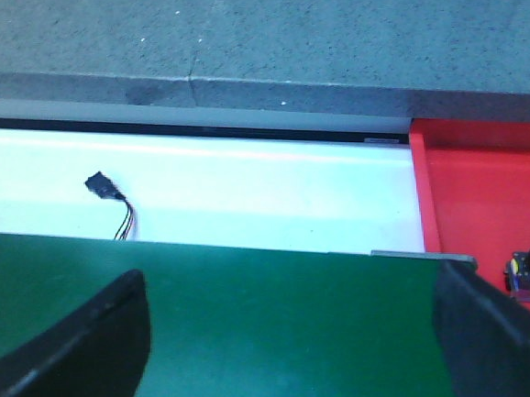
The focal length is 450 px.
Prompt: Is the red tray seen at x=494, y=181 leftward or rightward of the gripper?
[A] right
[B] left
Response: [A]

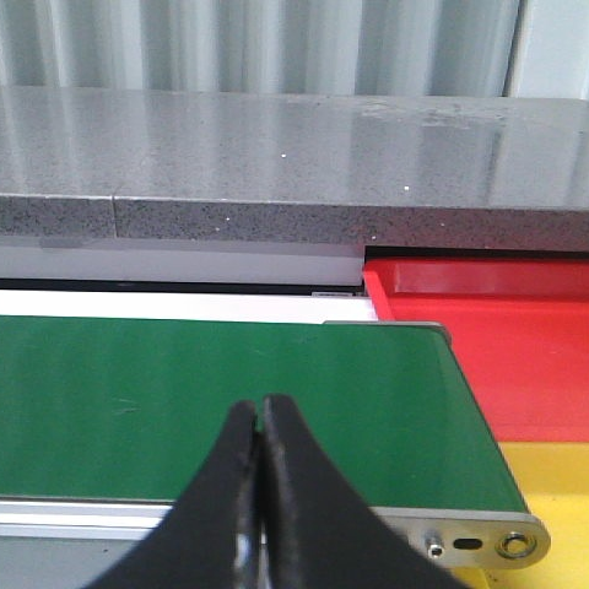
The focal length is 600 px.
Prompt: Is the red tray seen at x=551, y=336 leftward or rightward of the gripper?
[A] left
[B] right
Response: [B]

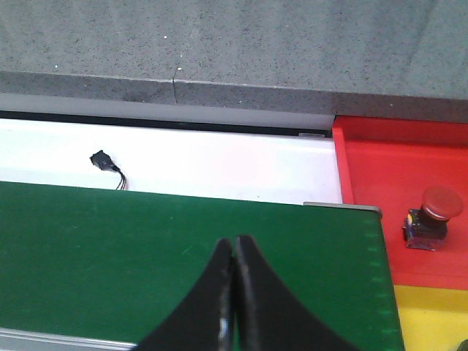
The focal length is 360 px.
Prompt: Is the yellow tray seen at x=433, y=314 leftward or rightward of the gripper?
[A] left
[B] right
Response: [B]

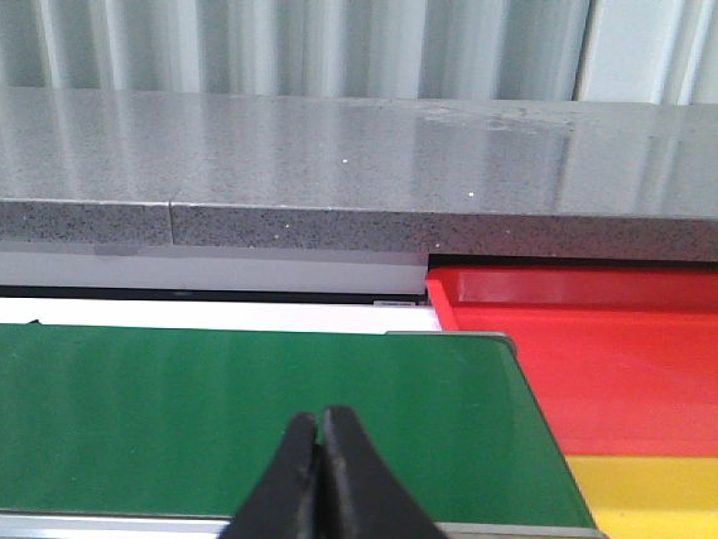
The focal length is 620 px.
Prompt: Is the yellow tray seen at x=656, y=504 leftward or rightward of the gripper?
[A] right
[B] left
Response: [A]

